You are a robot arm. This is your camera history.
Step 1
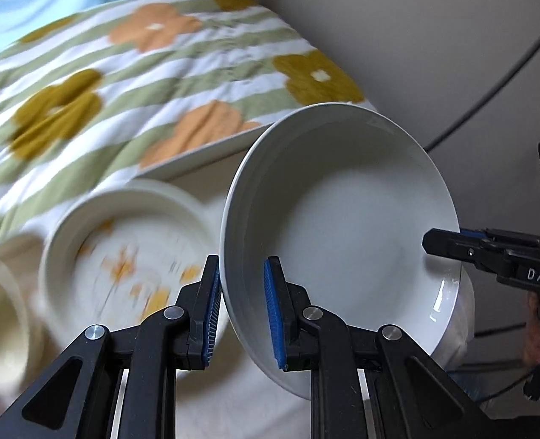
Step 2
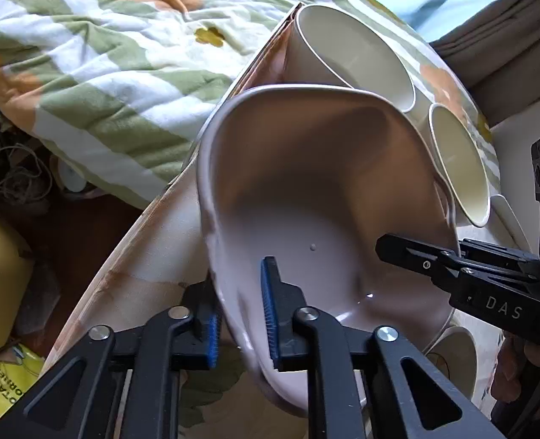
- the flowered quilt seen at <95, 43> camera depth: 11.2 inches.
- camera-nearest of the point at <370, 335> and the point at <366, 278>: The point at <370, 335>.
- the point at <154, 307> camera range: 4.3 inches.
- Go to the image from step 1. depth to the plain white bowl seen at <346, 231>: 6.1 inches.
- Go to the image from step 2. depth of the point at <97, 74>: 11.2 inches.
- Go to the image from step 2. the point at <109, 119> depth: 11.7 inches.
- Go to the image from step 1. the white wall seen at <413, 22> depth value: 18.5 inches.
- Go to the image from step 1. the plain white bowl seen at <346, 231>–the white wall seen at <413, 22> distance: 27.6 inches.
